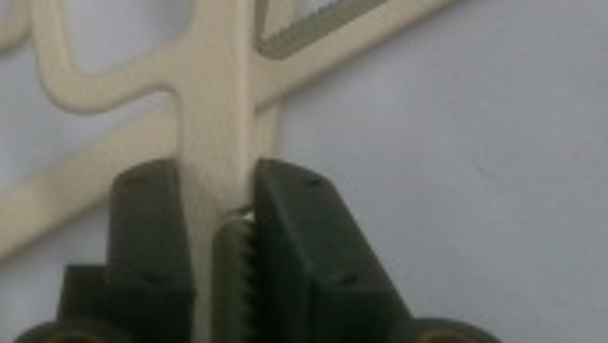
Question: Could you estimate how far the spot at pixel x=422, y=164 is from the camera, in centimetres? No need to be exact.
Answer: 17

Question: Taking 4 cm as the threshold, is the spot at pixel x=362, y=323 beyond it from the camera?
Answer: yes

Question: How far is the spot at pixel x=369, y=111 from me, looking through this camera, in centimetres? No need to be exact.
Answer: 17

